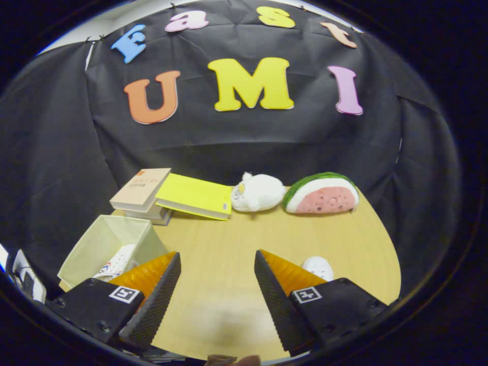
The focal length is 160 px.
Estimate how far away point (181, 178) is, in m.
0.618
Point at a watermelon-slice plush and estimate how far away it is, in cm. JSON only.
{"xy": [322, 193], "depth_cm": 44.2}
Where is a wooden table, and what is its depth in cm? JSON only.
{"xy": [215, 239], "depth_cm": 47.8}
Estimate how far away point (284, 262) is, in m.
0.111
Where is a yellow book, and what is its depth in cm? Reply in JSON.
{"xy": [195, 195], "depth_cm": 55.4}
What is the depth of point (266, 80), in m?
0.542
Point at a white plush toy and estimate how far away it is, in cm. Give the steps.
Location: (259, 192)
Endpoints: (232, 191), (283, 196)
Apparent span = √((283 - 232)² + (196 - 191)²) = 51 px
Actual span ≈ 18.0 cm
Depth = focal length × actual span / apparent span = 160 × 18.0 / 51 = 56.5 cm
